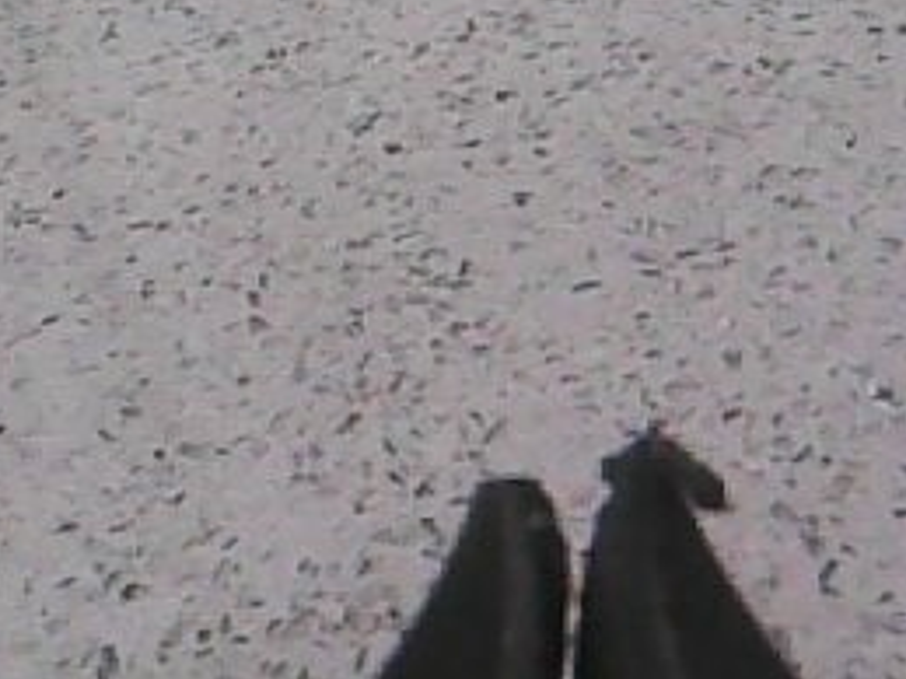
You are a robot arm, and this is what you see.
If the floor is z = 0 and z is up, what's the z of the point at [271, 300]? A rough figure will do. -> 0in
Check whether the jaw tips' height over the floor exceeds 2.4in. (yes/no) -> no
